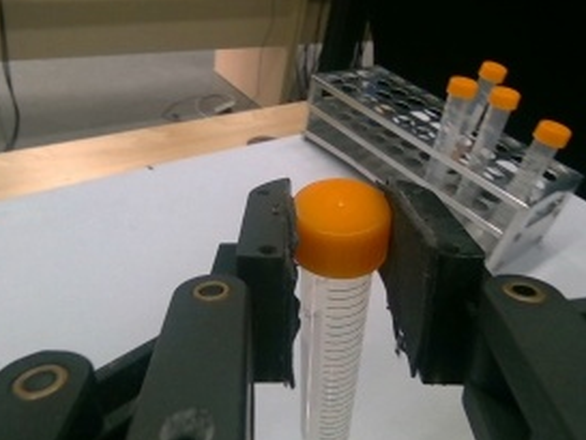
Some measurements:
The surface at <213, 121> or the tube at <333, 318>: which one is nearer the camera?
The tube at <333, 318>.
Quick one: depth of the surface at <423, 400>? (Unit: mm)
281 millimetres.
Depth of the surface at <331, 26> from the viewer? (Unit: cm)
149.1 centimetres.
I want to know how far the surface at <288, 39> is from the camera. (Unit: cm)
174.9 centimetres.
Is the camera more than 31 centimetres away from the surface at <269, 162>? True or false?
True.
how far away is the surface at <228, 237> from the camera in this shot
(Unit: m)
0.366 metres.
